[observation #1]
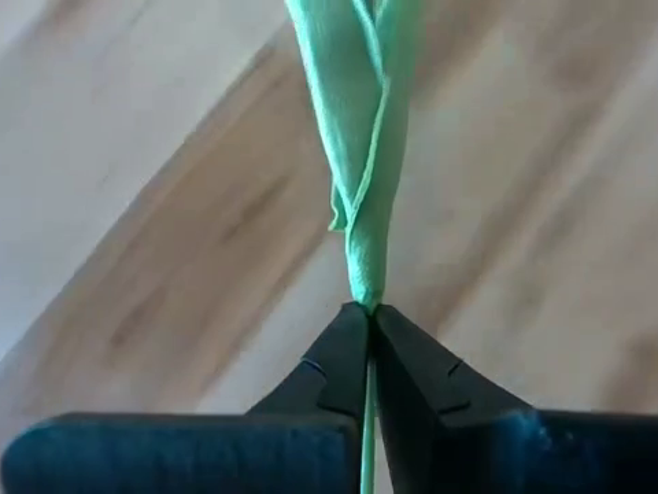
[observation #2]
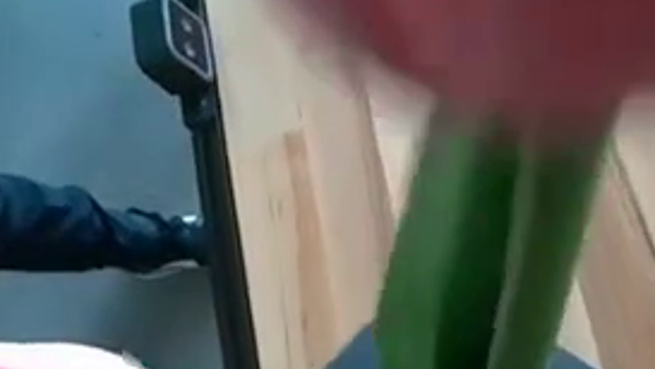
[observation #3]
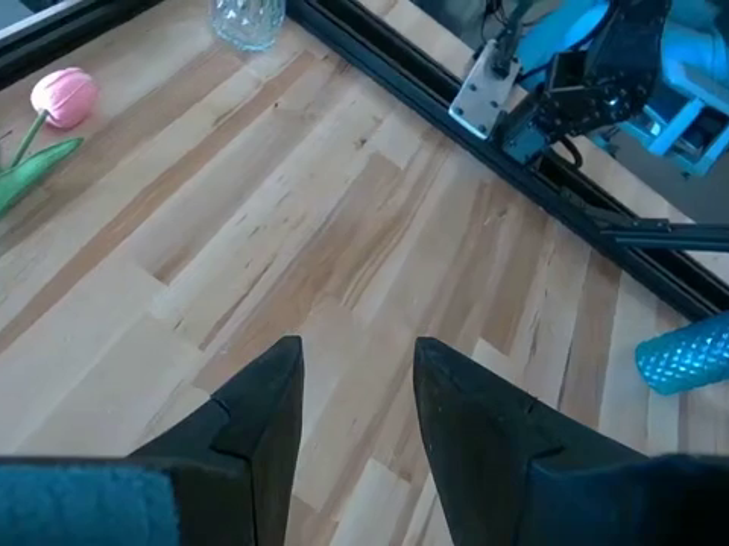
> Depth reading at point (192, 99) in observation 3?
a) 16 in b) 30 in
a
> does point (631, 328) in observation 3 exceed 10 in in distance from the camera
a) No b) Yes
b
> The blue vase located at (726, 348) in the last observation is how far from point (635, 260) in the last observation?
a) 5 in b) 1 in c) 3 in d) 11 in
a
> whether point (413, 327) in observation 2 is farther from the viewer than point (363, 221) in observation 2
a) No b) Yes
a
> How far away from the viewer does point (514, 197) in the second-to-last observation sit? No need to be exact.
3 in.
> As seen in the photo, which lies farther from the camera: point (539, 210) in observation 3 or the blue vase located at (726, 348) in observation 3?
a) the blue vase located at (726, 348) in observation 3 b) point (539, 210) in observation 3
b
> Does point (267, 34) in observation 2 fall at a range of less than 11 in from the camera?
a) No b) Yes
a
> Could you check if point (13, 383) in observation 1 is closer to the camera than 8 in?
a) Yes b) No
a
